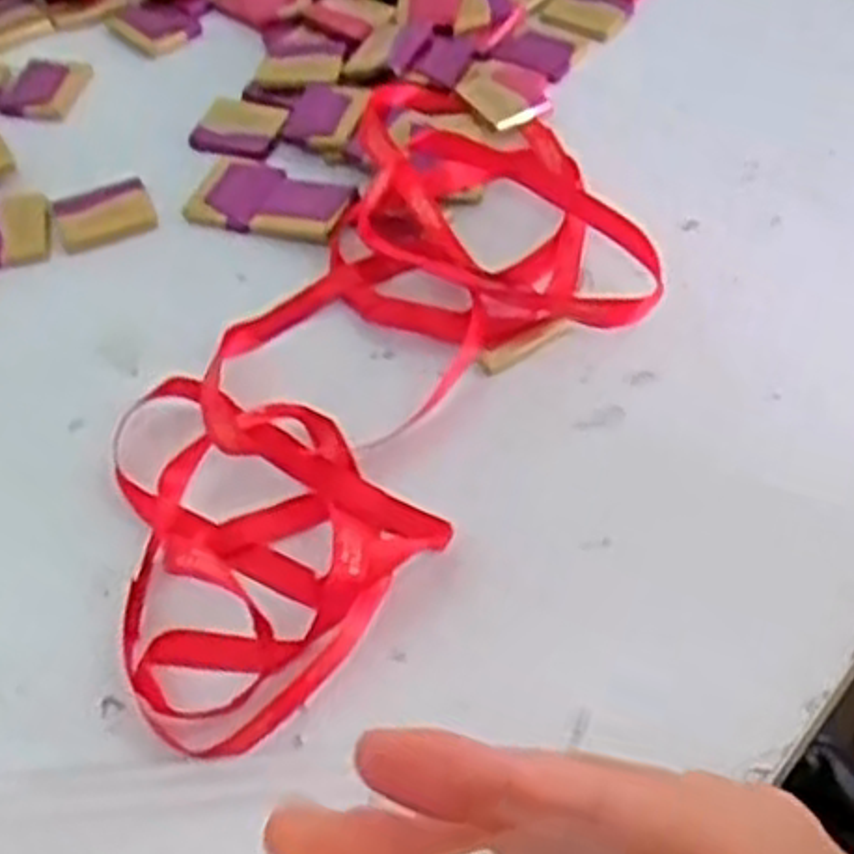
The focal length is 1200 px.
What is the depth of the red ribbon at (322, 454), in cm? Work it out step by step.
Edges: (571, 154), (123, 670)
Physical size ≈ 26.1 cm
Size in pixels = sqrt((571 - 123)^2 + (670 - 154)^2) = 683 px
Depth = focal length * physical size / size in pixels = 1200 * 26.1 / 683 = 45.9 cm
